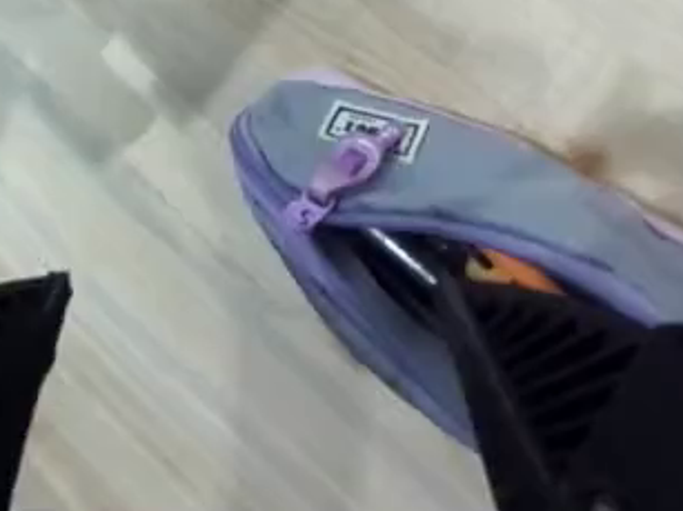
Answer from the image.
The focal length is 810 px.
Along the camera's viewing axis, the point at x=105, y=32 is 41.1 centimetres out.
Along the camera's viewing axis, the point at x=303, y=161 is 30.4 centimetres out.
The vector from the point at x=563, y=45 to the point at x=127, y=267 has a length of 23.9 centimetres.
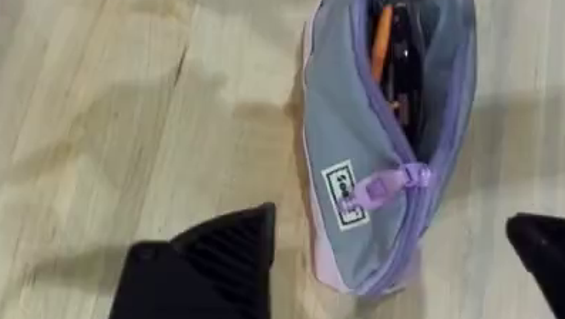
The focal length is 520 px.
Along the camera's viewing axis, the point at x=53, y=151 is 34.9 centimetres out.
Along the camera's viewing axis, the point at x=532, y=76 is 42.5 centimetres out.
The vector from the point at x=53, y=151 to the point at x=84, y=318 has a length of 11.3 centimetres.
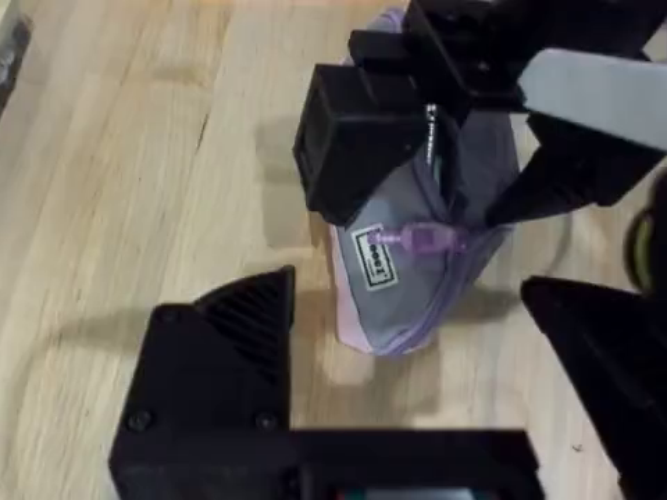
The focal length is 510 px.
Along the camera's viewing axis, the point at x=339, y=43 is 41.2 centimetres out.
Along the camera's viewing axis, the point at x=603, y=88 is 16.0 centimetres out.
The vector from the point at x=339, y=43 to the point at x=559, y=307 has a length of 30.2 centimetres.
